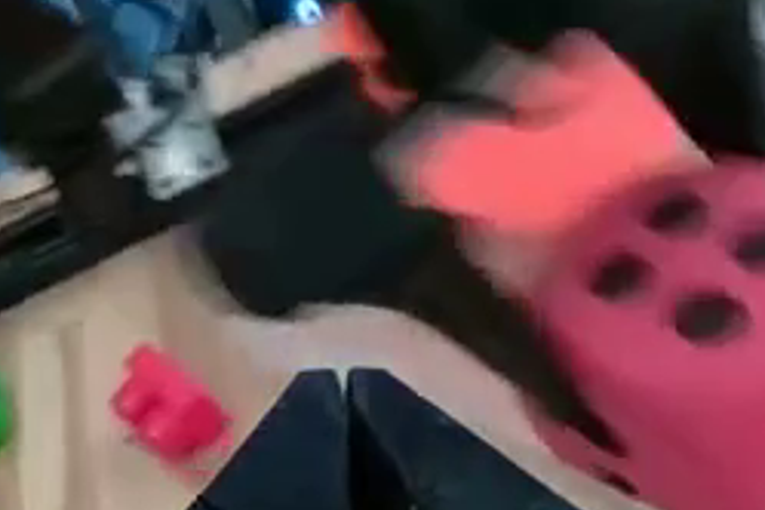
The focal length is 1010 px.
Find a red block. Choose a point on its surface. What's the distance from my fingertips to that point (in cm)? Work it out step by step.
Where the fingertips would meet: pixel (364, 431), depth ≈ 10.9 cm
Red block: pixel (170, 413), depth ≈ 51.8 cm
Ahead = object depth − fingertip depth = 51.8 − 10.9 = 40.9 cm
Right of the fingertips ≈ -6.0 cm
Down from the fingertips ≈ 6.0 cm
Distance = √(ahead² + right² + down²) = √(40.9² + (-6.0)² + 6.0²) = 41.8 cm
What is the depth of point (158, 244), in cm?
69.1
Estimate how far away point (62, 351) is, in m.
0.644
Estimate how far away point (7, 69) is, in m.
0.564
